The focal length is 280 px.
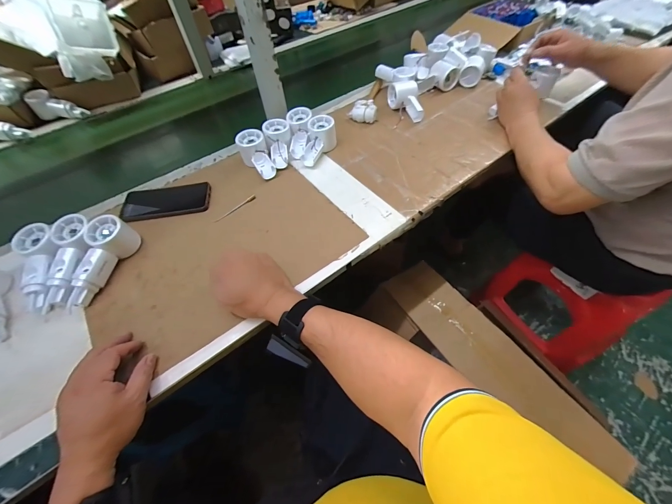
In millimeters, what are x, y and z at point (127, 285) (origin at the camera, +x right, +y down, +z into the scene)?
(-353, 57, 480)

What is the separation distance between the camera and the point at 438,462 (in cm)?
23.5

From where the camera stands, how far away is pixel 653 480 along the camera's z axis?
0.851 meters

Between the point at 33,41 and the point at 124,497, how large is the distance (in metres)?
1.045

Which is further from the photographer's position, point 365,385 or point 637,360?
point 637,360

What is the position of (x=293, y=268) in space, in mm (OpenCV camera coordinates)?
(-87, 33, 572)

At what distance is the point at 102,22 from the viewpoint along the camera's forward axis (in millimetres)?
776

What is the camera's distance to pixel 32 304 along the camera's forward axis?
43.4 centimetres

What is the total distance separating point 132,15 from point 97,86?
22.6 cm

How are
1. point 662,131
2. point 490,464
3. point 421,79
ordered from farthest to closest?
point 421,79, point 662,131, point 490,464

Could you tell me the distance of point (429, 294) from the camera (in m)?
0.765

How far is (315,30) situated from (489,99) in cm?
78.4

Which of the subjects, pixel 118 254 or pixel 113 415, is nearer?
pixel 113 415

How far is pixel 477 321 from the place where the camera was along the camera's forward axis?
701mm

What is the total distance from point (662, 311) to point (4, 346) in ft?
6.420

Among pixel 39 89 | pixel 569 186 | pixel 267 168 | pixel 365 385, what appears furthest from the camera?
pixel 39 89

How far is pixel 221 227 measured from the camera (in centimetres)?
53.3

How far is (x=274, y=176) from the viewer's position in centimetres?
59.8

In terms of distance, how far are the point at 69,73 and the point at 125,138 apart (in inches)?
10.31

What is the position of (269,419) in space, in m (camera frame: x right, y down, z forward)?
(-0.261, 0.659, 1.111)

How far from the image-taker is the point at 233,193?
1.916 feet

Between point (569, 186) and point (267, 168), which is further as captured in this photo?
point (267, 168)

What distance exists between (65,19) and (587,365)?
193.3 centimetres
